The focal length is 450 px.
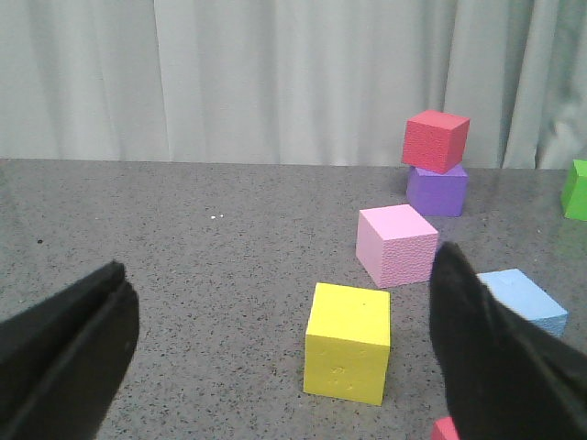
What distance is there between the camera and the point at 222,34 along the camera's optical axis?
2.189 ft

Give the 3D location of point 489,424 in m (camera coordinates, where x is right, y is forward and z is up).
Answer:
(0.035, 0.082, -0.041)

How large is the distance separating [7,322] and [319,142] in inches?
26.99

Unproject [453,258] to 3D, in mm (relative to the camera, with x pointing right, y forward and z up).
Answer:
(33, 95, -12)

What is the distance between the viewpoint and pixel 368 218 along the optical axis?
47.5 centimetres

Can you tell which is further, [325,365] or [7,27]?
[7,27]

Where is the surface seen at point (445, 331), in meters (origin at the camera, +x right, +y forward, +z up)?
(0.032, 0.097, -0.028)

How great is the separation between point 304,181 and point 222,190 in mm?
128

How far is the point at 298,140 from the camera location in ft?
2.43

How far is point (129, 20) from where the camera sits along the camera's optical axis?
66.1 centimetres

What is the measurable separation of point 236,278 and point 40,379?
41.7 centimetres

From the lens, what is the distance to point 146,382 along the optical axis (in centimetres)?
36.1

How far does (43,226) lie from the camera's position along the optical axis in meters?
0.57

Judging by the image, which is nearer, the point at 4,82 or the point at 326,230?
the point at 326,230

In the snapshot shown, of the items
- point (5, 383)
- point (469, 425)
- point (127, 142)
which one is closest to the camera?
point (5, 383)

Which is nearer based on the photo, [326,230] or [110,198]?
[326,230]

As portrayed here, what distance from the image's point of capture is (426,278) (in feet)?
1.56

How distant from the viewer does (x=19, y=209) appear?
61.0 cm

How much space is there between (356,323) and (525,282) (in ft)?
0.52

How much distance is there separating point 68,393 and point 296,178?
639 millimetres

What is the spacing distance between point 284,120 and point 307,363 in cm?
46.3

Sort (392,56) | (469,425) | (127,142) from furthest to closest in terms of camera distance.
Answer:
(127,142) → (392,56) → (469,425)

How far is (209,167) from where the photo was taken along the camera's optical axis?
2.443ft
